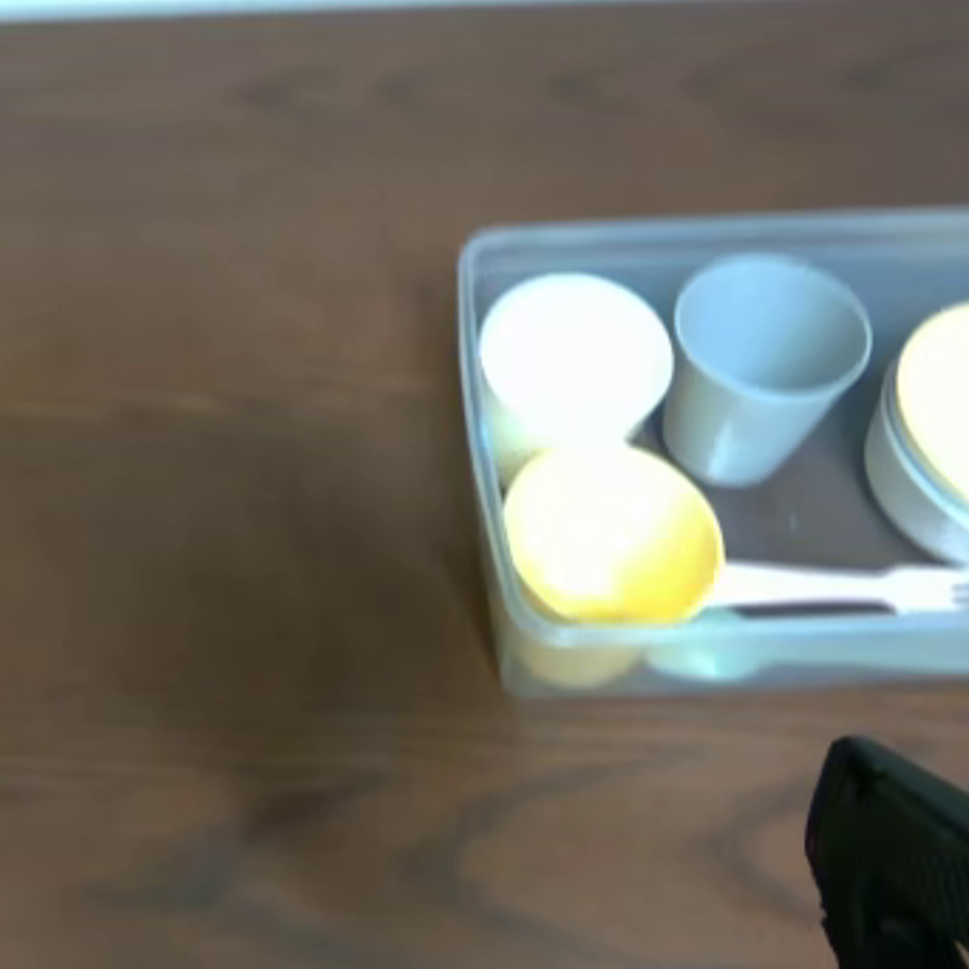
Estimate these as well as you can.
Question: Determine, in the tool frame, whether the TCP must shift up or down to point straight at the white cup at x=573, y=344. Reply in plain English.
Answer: For pointing at the white cup at x=573, y=344, the required vertical shift in the gripper frame is down.

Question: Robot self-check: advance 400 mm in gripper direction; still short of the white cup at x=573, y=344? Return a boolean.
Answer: False

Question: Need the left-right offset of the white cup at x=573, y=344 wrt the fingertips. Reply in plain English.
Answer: To be in line with the white cup at x=573, y=344, the fingertips should slide 86 mm right.

